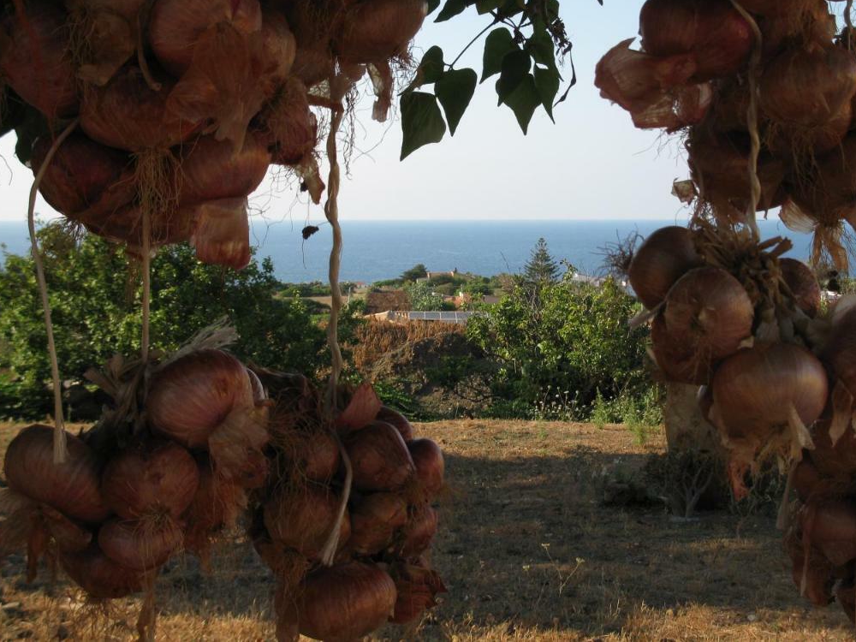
Judging by eye, the red onion at x=697, y=31 is 92.4 cm from the camera.
A string stretched from point x=51, y=484 to the red onion at x=697, y=31 would measure 52.7 cm.
The hanging string at x=43, y=297 is at a depth of 86.5 cm.
Of point x=153, y=78 and point x=697, y=136, the more remote from the camera is point x=697, y=136.
Relative to the camera, point x=51, y=484 sits at a depth of 89.7 cm.
The straight-line distance between the hanging string at x=43, y=297 and point x=153, y=78 is 15.7 cm.
